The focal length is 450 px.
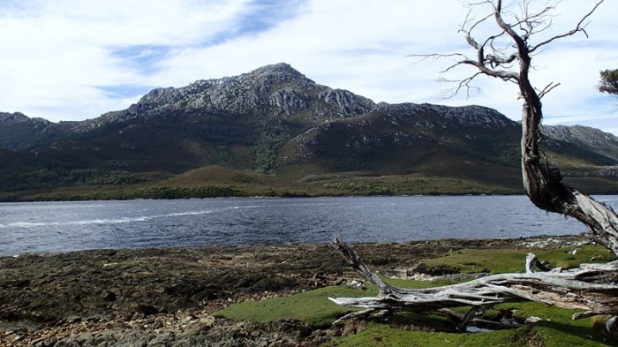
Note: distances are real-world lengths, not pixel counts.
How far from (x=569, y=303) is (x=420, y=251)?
3843 cm

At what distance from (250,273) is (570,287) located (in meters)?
23.0

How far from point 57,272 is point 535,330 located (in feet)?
104

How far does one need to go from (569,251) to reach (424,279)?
48.7 ft

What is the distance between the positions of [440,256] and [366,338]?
107 ft

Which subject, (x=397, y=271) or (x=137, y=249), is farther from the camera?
(x=137, y=249)

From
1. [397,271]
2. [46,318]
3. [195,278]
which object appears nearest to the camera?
[46,318]

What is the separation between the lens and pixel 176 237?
73.4 meters

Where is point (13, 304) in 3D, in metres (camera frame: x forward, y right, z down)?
(23.14, -15.29, 6.76)

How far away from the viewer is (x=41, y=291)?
25.0 meters

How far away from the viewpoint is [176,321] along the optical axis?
20.2 meters

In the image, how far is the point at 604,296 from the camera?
12.3 metres

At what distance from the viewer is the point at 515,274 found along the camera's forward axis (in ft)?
47.5

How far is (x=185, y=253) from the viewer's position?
5084 centimetres

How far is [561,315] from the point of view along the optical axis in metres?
15.0

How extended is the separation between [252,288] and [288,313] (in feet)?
29.9

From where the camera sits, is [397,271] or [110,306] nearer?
[110,306]

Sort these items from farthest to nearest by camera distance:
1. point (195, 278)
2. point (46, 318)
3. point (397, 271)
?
point (397, 271), point (195, 278), point (46, 318)

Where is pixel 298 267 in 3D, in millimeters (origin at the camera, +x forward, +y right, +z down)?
(38875, -883, 8214)

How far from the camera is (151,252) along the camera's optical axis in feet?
168

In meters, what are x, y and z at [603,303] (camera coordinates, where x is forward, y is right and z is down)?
(12.32, 8.11, 3.58)

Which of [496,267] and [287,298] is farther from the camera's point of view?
[496,267]

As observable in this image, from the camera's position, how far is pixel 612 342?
40.6ft
